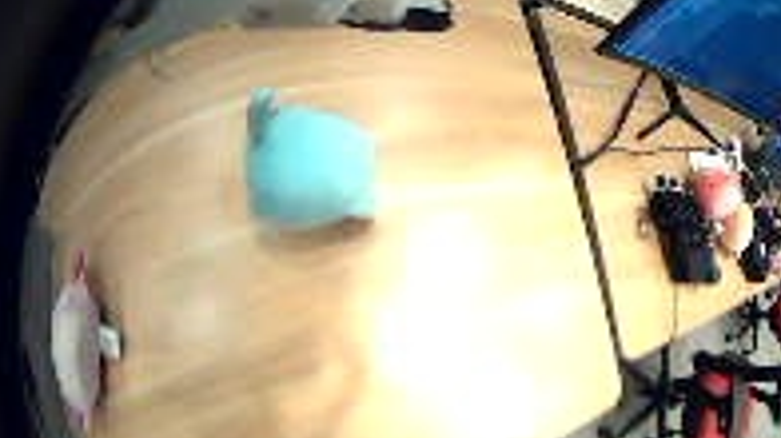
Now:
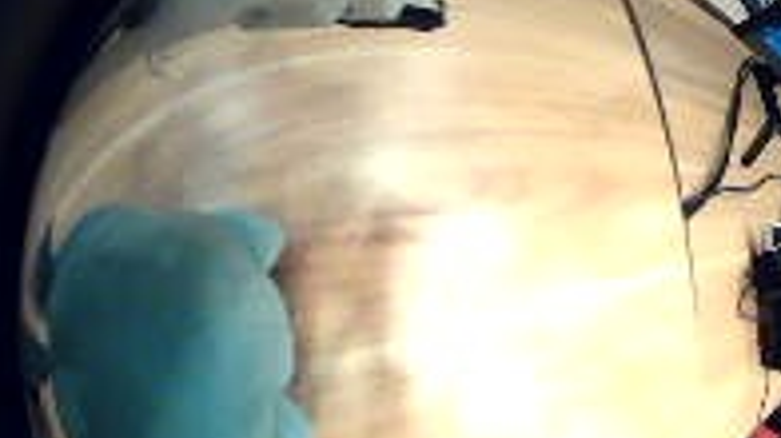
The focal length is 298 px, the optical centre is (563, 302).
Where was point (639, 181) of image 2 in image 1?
[534, 136]
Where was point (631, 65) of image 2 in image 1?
[533, 79]
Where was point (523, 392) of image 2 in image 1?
[470, 226]
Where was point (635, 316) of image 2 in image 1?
[534, 202]
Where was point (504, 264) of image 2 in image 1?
[461, 168]
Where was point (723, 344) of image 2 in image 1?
[625, 257]
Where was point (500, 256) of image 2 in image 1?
[460, 165]
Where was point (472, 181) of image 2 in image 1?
[447, 134]
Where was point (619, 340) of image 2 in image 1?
[524, 212]
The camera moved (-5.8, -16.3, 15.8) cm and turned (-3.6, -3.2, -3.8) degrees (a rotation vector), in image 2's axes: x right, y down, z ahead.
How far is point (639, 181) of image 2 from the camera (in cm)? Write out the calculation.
Match in image 1: (534, 136)
Lens distortion: too large to triangulate
Depth ≈ 20.7 cm
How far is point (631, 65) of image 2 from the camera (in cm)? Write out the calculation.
Match in image 1: (533, 79)
Lens distortion: too large to triangulate
Depth ≈ 20.4 cm
